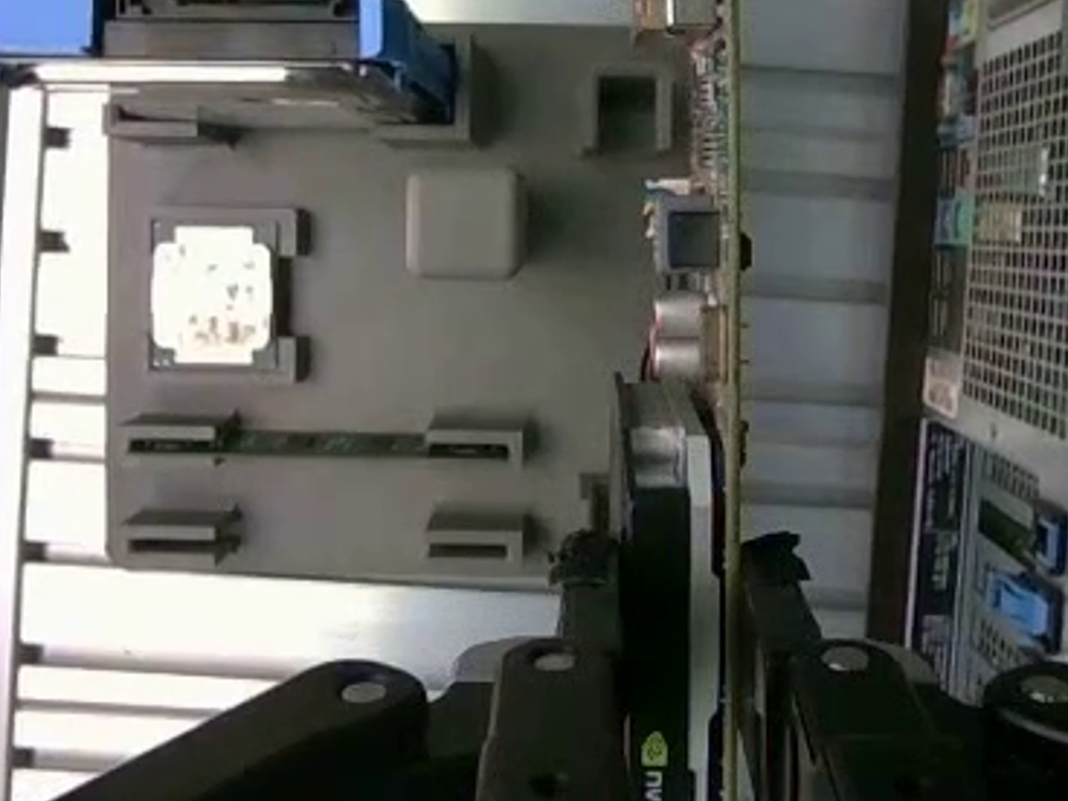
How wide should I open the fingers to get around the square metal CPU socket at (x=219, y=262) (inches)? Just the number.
2
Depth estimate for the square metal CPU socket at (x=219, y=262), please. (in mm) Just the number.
415
